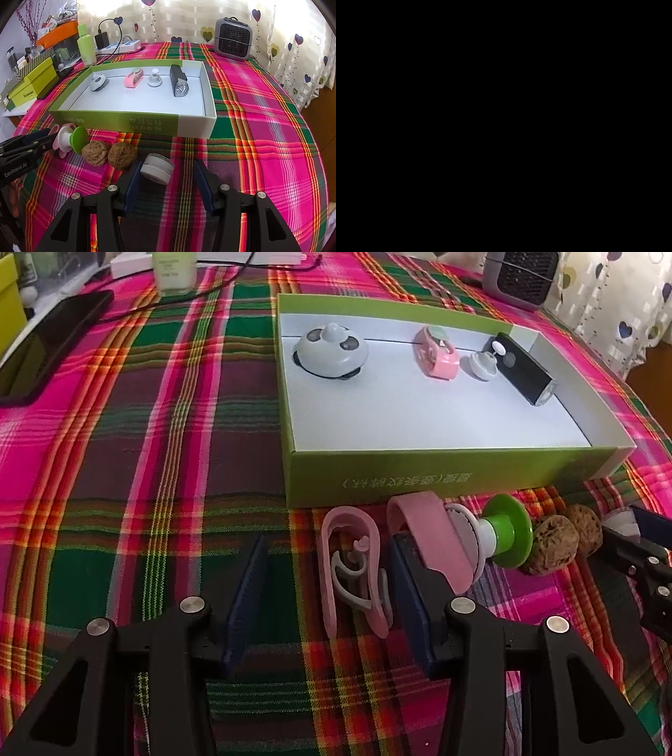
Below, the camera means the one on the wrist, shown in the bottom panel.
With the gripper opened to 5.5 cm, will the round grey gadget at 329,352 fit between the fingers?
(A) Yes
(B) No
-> A
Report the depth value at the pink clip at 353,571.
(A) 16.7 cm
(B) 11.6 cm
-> B
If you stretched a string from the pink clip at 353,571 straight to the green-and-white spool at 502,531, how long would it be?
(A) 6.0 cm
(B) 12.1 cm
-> A
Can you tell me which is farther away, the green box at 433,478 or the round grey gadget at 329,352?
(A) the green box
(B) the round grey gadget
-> B
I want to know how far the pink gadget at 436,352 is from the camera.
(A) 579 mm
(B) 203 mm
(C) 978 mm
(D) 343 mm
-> B
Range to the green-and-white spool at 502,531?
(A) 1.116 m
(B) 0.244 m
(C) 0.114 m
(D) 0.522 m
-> C
